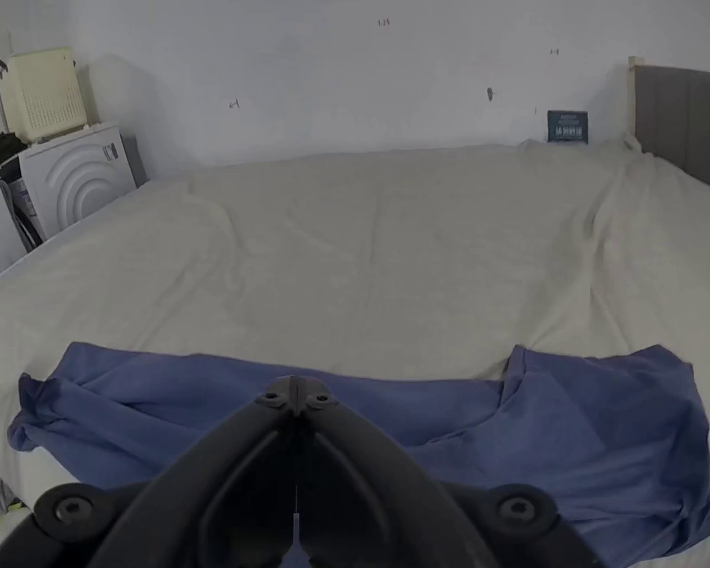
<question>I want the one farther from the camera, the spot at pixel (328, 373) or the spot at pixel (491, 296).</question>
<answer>the spot at pixel (491, 296)</answer>
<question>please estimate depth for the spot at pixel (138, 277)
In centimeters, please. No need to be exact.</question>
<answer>~45 cm</answer>
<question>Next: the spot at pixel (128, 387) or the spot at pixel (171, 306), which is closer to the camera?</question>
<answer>the spot at pixel (128, 387)</answer>
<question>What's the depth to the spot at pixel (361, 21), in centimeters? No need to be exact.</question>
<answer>~84 cm</answer>
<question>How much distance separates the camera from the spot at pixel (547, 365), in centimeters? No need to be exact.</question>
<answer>~24 cm</answer>
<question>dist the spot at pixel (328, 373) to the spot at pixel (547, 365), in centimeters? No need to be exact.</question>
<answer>~19 cm</answer>
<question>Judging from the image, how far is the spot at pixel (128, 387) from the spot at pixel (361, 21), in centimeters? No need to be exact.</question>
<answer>~119 cm</answer>
